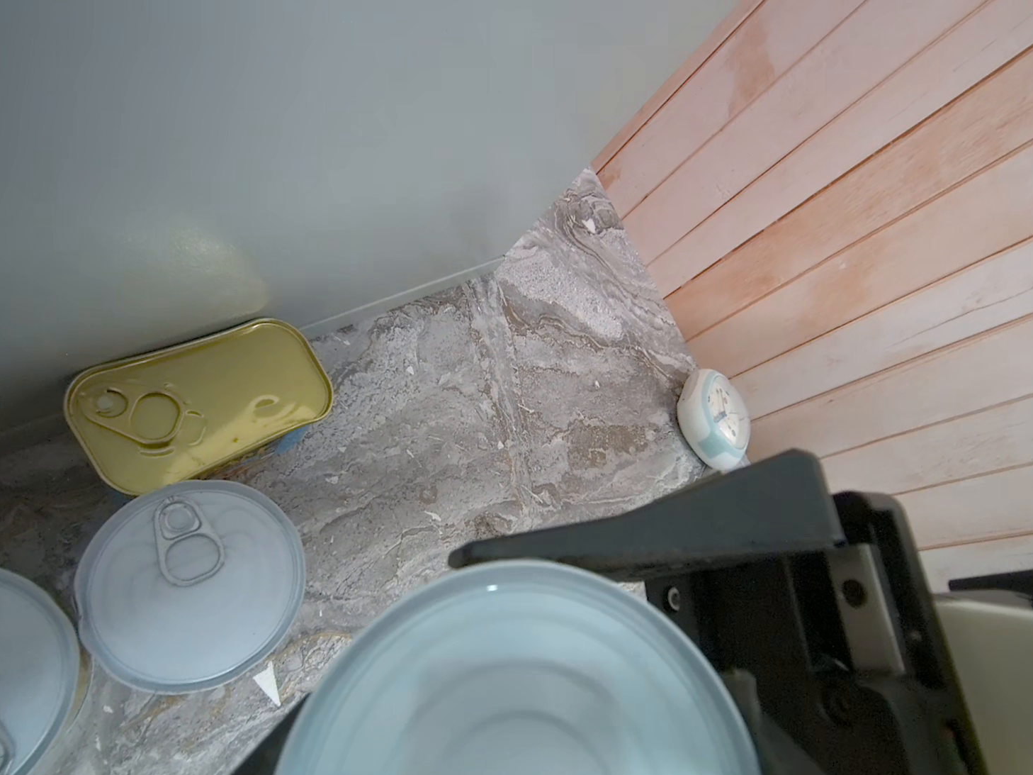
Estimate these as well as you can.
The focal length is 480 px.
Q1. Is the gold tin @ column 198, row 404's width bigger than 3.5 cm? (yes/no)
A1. yes

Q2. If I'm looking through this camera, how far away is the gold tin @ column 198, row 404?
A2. approx. 21.3 cm

